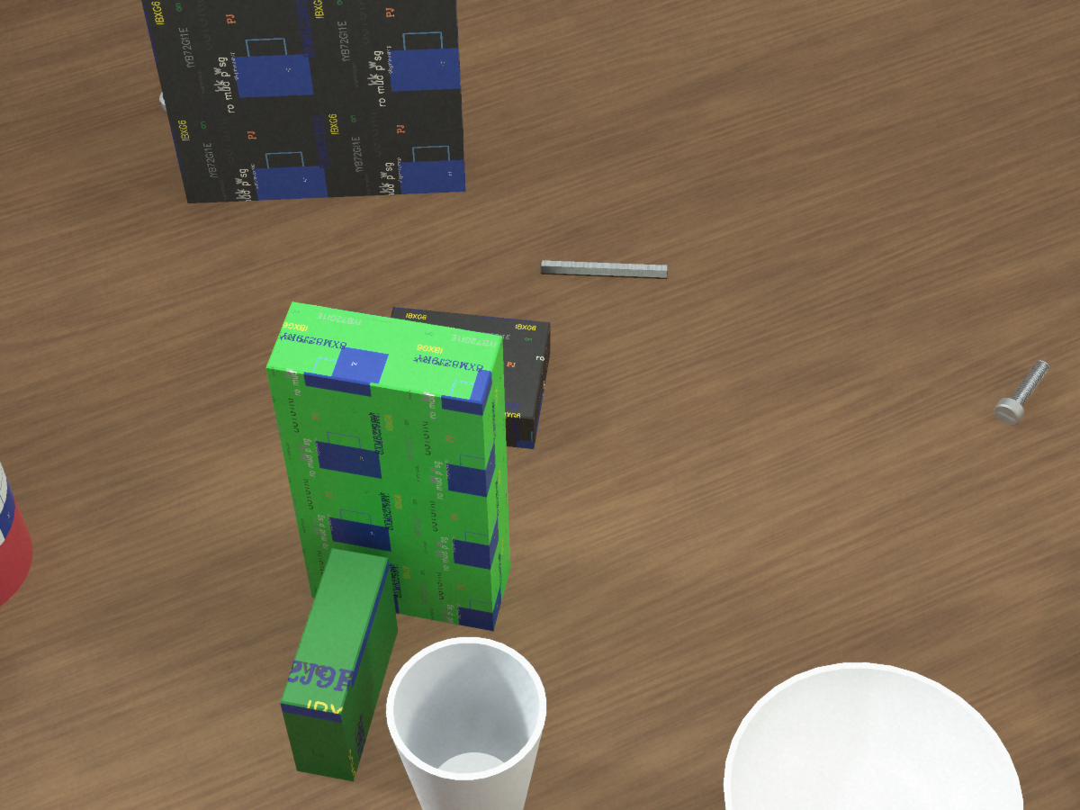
**Question:** What's farther from the viewpoint: the bolt at 1013,404 or the box at 398,454? Tell me briefly.
**Answer:** That would be the bolt.

**Question:** What's farther from the viewpoint: the spot at pixel 501,325 or the spot at pixel 5,804? Tell me briefly.
**Answer:** That would be the spot at pixel 501,325.

**Question:** What's farther from the viewpoint: the spot at pixel 1041,322 or the spot at pixel 466,712? Tell me briefly.
**Answer:** That would be the spot at pixel 1041,322.

**Question:** Is it more than 2.1 metres from the camera to the spot at pixel 335,521?
**Answer:** nope

**Question:** How distant is the spot at pixel 428,602 from the spot at pixel 5,804 in metres? Tell me briefly.
**Answer:** Best guess: 0.222 metres.

